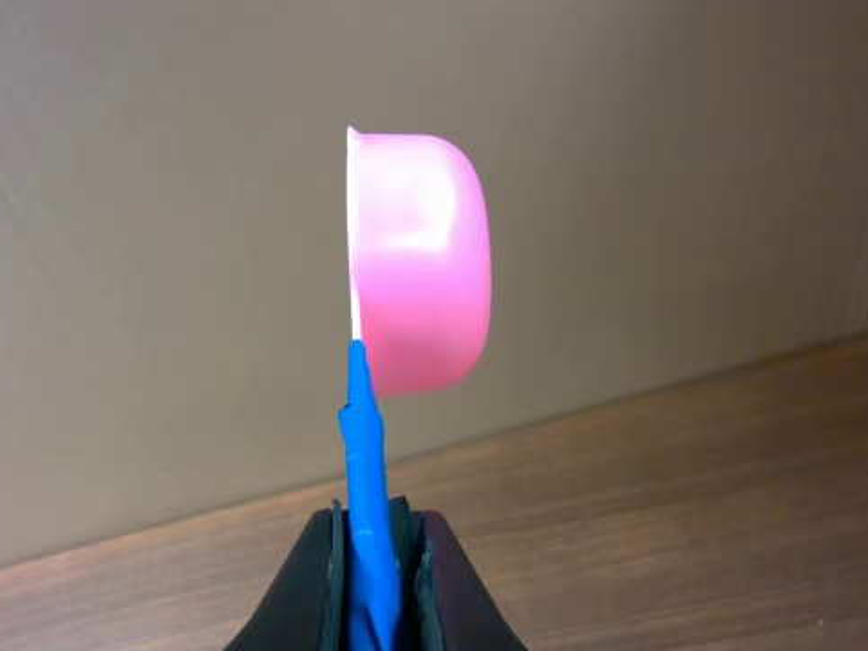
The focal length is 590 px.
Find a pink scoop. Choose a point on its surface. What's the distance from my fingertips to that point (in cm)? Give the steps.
Where the fingertips would meet: at (381, 539), depth ≈ 9.5 cm
Pink scoop: at (418, 228), depth ≈ 12.8 cm
Ahead = object depth - fingertip depth = 12.8 - 9.5 = 3.3 cm
Right of the fingertips ≈ 0.8 cm
Down from the fingertips ≈ -5.6 cm
Straight-line distance = √(ahead² + right² + down²) = √(3.3² + 0.8² + (-5.6)²) = 6.5 cm
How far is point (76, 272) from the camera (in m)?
0.49
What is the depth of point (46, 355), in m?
0.54
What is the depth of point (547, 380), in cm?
60.5
